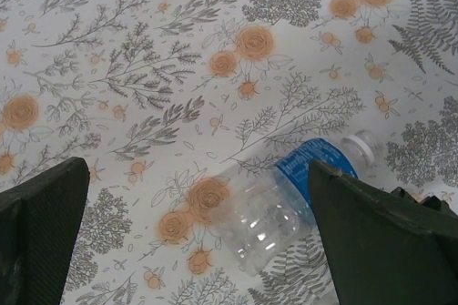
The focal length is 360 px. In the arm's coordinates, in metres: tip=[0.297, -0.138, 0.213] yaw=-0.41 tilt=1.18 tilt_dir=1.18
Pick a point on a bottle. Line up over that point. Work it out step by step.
Bottle: pixel (264, 218)
Where the gripper would land: (211, 205)
Error right in the image ≈ 0.050 m
Error up in the image ≈ -0.011 m
Image right, in the arm's axes = (cos(yaw), sin(yaw)) = (cos(-0.41), sin(-0.41)) = (0.917, -0.399)
Image up, in the arm's axes = (-sin(yaw), cos(yaw)) = (0.399, 0.917)
Move = error right * image right + error up * image up = 0.050 * (0.917, -0.399) + (-0.011) * (0.399, 0.917) = (0.041, -0.030) m
Target = tip + move = (0.297, -0.138) + (0.041, -0.030) = (0.338, -0.168) m
Distance to move = sqrt(0.041^2 + (-0.030)^2) = 0.051 m
Already lined up (within 0.02 m)? 0.051 >= 0.02, so no
